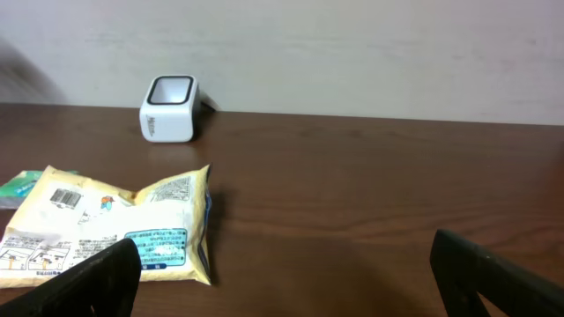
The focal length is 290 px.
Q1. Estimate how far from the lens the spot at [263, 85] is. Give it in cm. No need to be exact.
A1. 56 cm

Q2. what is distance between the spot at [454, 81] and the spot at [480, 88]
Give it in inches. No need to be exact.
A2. 2 in

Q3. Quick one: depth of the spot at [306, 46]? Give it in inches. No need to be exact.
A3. 20 in

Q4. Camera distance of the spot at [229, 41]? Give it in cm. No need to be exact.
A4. 52 cm

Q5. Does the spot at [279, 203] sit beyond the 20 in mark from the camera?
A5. no

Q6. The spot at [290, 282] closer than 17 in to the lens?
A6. yes

